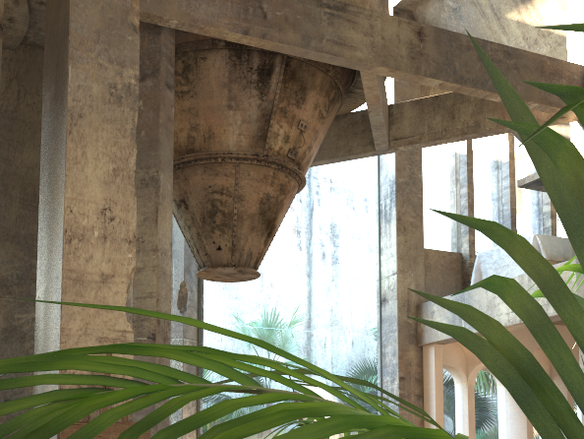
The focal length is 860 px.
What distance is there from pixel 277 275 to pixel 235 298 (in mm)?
3557

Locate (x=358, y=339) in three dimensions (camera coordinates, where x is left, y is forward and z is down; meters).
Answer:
(-4.46, 57.81, 7.96)

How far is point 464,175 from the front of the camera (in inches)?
636

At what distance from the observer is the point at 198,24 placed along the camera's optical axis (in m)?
9.28

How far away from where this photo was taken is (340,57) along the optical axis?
10.0 metres

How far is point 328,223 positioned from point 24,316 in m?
48.9

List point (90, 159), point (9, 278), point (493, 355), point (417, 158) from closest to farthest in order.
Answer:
point (493, 355)
point (90, 159)
point (9, 278)
point (417, 158)

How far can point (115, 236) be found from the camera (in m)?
7.34

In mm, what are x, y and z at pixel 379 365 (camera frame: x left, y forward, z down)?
(-5136, 50498, 8525)

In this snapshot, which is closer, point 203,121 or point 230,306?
point 203,121

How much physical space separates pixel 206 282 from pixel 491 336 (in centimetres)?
5495

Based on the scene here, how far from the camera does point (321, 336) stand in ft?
188

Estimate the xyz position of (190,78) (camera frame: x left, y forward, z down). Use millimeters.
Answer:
(1195, 10457, -1615)

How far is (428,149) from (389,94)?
4829 centimetres

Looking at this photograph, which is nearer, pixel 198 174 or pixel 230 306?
pixel 198 174

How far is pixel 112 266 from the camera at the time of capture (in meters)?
7.25

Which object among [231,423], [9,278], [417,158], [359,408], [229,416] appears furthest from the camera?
[229,416]

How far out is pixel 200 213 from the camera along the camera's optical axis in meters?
10.7

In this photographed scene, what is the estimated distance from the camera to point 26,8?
400 inches

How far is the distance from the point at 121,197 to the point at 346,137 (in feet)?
19.9

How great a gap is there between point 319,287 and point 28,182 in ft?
157

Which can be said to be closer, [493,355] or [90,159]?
[493,355]

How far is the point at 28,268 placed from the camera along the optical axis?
10.4m
